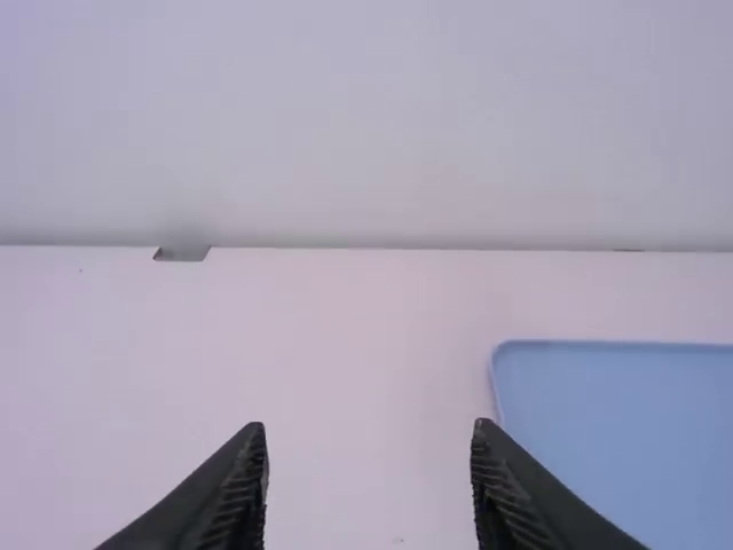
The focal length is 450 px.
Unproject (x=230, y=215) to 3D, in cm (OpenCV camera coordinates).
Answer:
(-17.5, -8.2, 57.3)

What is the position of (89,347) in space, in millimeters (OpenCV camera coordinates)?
(-270, 65, 433)

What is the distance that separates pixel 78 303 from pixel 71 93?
22.9 centimetres

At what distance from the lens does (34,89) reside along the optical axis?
1.588 feet

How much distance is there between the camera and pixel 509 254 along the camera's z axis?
0.56 metres

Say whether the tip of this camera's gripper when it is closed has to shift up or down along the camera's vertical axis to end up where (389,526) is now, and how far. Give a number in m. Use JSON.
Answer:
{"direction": "down", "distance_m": 0.133}

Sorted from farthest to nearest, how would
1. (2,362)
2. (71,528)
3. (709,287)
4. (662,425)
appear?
(709,287), (2,362), (662,425), (71,528)

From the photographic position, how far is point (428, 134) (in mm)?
507

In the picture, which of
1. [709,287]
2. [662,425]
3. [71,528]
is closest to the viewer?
[71,528]

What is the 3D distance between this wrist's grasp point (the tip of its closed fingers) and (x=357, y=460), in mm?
269

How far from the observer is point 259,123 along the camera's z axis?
502 millimetres

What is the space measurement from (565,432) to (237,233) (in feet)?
1.45

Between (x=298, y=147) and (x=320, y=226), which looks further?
(x=320, y=226)

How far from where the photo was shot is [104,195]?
0.56 m

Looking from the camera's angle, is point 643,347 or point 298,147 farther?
point 298,147

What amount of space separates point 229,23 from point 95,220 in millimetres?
312

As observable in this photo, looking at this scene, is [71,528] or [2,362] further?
[2,362]

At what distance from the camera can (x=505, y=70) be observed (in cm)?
46.4

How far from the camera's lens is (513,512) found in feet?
0.22

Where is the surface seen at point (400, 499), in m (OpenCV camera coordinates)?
(0.023, 0.156, 0.319)

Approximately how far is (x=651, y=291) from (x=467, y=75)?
0.32m

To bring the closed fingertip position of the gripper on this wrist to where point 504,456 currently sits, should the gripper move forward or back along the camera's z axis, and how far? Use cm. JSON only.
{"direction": "back", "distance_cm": 2.1}

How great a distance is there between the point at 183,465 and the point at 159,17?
41.9 centimetres

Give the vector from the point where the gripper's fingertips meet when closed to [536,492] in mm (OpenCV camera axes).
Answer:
(23, -5, -32)

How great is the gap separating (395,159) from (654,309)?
0.33 m

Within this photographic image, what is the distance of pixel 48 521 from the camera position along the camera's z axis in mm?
306

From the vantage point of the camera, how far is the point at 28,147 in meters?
0.52
